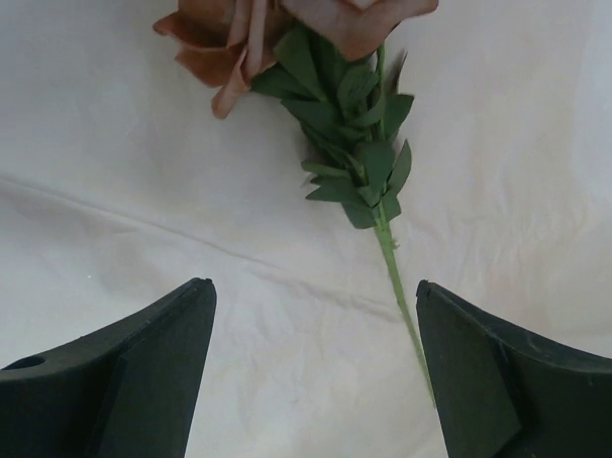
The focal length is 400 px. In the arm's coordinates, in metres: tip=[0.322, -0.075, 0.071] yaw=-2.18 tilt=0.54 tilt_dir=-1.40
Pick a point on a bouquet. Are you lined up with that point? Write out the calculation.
Bouquet: at (313, 54)
Where the gripper would land: (270, 228)
Gap right in the image ≈ 0.015 m
Gap up in the image ≈ 0.079 m
Image right, in the arm's axes = (cos(yaw), sin(yaw)) = (cos(-2.18), sin(-2.18)) = (-0.572, -0.820)
Image up, in the arm's axes = (-sin(yaw), cos(yaw)) = (0.820, -0.572)
Move = gap right × image right + gap up × image up = 0.015 × (-0.572, -0.820) + 0.079 × (0.820, -0.572) = (0.056, -0.057) m
Target = tip + move = (0.322, -0.075) + (0.056, -0.057) = (0.378, -0.132) m
Length of the move = √(0.056² + (-0.057)²) = 0.080 m
Lined up (within 0.02 m)? 0.080 ≥ 0.02, so no
